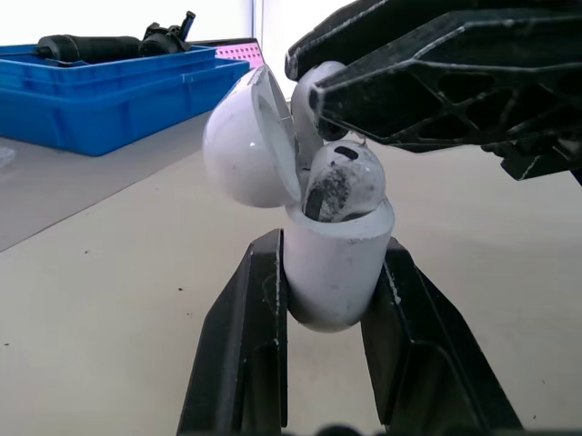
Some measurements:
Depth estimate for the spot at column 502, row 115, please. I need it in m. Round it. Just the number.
0.07
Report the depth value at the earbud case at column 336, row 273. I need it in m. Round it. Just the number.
0.06
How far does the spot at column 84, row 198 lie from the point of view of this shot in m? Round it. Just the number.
0.28
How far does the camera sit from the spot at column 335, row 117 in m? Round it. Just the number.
0.07
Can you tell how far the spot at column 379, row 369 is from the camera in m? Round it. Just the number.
0.07
